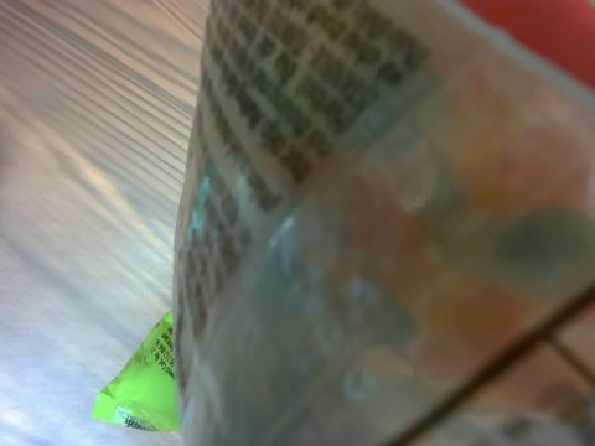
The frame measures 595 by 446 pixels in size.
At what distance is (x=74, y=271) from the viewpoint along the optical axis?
0.917 ft

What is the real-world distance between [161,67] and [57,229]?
0.450 feet

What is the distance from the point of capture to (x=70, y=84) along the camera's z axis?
28.1 centimetres

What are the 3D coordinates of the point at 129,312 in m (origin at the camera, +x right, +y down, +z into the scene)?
(-0.119, 0.064, 0.285)

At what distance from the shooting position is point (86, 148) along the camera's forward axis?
0.925ft

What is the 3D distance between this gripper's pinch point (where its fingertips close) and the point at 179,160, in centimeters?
23.0

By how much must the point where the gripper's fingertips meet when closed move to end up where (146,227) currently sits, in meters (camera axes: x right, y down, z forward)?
(-0.107, -0.031, 0.193)

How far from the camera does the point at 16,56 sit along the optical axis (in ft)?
0.903

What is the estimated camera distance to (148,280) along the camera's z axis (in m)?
0.287

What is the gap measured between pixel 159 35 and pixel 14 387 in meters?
0.267

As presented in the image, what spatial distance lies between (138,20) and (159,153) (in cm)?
9.8

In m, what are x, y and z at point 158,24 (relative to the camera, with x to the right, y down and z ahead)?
(-0.102, -0.146, 0.291)

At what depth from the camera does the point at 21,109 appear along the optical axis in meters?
0.276

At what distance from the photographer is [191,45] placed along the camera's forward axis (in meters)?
0.295

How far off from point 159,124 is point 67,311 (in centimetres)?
14.7

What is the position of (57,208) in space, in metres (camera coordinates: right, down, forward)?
(-0.167, -0.010, 0.278)

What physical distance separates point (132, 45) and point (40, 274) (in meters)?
0.175

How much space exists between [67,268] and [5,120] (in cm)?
11.0

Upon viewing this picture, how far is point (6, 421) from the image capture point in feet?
0.890

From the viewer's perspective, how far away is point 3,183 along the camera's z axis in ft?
0.896

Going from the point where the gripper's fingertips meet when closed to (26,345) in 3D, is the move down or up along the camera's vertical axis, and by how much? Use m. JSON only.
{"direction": "down", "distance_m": 0.050}
